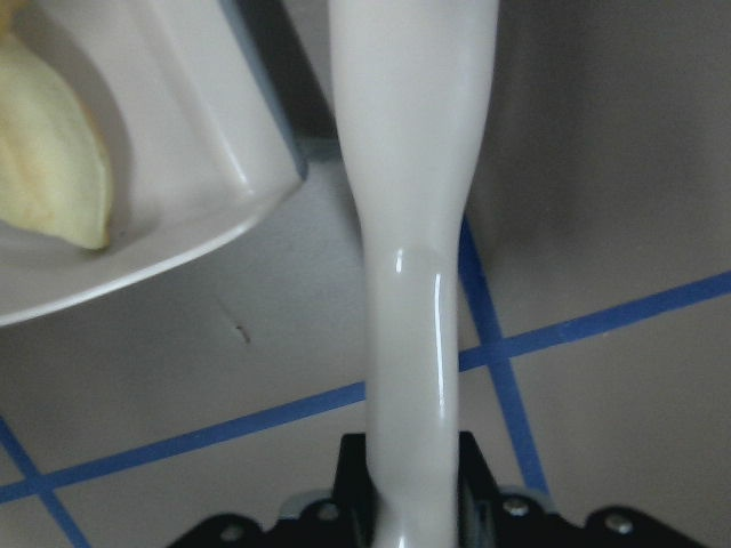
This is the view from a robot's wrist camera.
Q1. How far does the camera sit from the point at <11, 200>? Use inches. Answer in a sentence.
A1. The distance between the lens and the point at <11, 200> is 7.9 inches.

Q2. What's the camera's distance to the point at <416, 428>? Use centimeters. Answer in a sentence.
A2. The point at <416, 428> lies at roughly 12.9 centimeters from the camera.

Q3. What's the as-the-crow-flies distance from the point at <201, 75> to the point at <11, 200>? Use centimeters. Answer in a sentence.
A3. Going straight from the point at <201, 75> to the point at <11, 200> covers 8.7 centimeters.

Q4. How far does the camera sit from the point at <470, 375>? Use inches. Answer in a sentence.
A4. The distance from the camera to the point at <470, 375> is 9.2 inches.

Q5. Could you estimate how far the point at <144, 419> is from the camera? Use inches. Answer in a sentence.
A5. From the lens, the point at <144, 419> is about 9.9 inches away.

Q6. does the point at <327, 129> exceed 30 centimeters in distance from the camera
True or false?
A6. false

